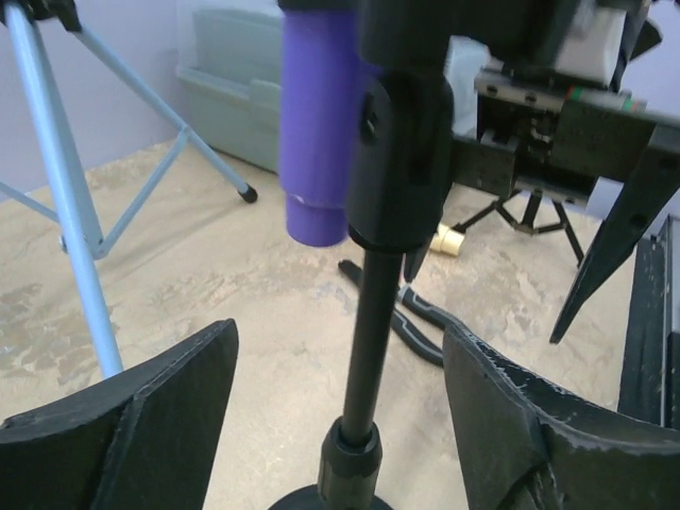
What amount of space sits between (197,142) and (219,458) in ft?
1.054

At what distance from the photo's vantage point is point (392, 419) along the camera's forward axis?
0.354 m

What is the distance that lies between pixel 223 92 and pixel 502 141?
0.475 metres

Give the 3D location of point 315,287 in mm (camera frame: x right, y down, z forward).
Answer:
(-25, 33, 477)

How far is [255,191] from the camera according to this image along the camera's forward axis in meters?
0.608

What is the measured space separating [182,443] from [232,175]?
488mm

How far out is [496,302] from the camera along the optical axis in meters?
0.473

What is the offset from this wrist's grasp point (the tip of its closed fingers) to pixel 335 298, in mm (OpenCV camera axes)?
(-4, 18, 318)

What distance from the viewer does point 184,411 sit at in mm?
105

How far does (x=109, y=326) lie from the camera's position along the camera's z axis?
0.309m

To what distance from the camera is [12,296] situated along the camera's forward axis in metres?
0.444

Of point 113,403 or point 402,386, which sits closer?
point 113,403

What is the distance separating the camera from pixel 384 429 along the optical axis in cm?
34.6

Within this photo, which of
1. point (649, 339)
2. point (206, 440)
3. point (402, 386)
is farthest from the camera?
point (649, 339)

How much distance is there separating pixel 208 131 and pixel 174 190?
0.140 m

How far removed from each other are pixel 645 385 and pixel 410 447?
230 mm

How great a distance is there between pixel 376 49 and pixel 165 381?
0.082m

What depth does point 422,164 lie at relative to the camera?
108 millimetres

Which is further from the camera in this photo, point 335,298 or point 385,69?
point 335,298

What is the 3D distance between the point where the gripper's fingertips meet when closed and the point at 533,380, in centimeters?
6.8

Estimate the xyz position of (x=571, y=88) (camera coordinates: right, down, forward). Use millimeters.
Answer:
(110, -79, 212)

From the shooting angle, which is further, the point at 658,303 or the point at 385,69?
the point at 658,303

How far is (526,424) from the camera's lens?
7.4 cm

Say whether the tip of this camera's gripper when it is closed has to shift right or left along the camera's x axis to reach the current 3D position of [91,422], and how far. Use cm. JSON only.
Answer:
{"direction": "left", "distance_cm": 3.8}

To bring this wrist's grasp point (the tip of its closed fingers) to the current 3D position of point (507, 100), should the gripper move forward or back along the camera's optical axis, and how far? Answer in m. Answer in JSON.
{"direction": "forward", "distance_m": 0.091}

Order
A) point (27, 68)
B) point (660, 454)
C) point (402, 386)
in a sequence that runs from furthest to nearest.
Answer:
point (402, 386) > point (27, 68) > point (660, 454)

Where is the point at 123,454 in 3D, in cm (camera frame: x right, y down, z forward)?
(-3.6, 3.4, 7.8)
